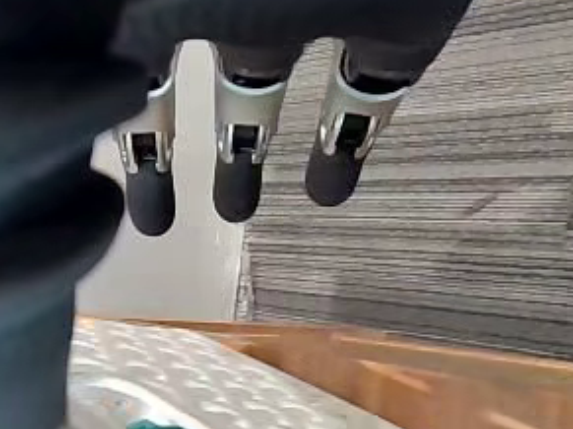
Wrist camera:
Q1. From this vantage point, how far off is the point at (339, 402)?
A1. About 0.177 meters

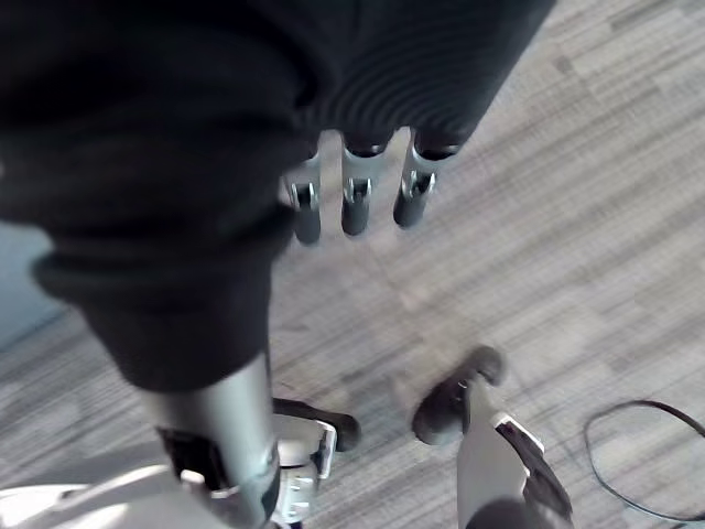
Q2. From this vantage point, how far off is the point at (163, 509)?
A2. About 0.238 meters

